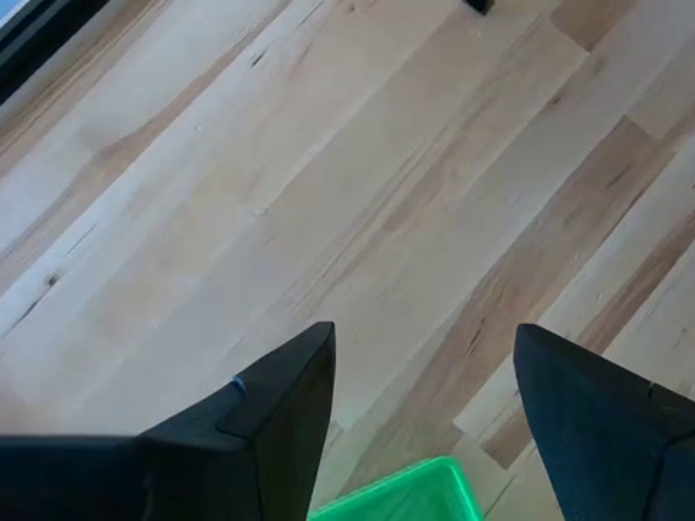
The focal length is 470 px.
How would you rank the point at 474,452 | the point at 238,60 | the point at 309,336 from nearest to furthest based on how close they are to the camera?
the point at 309,336 < the point at 474,452 < the point at 238,60

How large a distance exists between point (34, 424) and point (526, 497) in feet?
1.024

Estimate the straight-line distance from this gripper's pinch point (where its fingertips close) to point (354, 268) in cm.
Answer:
20.0

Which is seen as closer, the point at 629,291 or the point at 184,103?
the point at 629,291

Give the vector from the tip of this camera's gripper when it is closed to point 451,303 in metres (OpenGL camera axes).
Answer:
(0.047, -0.008, -0.190)

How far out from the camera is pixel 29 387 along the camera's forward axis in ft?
1.032

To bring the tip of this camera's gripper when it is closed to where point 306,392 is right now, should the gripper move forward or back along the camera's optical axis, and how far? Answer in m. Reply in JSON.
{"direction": "back", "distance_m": 0.028}

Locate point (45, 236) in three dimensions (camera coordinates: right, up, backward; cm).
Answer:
(-19.8, 1.6, -32.7)

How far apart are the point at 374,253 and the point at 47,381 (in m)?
0.224

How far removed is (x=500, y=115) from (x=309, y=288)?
17.4 centimetres

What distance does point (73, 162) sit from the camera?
0.332 m

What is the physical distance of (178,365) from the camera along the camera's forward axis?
1.010 ft

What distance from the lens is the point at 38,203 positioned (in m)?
0.330

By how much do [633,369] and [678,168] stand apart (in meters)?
0.139

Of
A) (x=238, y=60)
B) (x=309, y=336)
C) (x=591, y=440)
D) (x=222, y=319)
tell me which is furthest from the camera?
(x=238, y=60)

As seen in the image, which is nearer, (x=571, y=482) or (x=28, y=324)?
(x=571, y=482)

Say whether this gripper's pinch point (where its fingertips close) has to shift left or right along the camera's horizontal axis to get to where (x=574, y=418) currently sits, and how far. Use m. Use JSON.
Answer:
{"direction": "right", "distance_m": 0.018}

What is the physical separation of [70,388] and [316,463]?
283 millimetres

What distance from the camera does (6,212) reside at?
33.1 cm

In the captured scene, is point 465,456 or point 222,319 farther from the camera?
point 222,319

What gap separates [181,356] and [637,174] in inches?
12.75

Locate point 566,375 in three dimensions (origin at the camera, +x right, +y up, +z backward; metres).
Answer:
(0.038, -0.020, -0.078)

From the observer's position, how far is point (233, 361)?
305 mm

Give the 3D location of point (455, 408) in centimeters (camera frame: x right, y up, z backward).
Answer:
(6.8, -9.4, -28.9)

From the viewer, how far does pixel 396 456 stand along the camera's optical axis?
289mm

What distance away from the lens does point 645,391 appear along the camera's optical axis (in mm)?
68

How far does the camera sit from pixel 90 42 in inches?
13.49
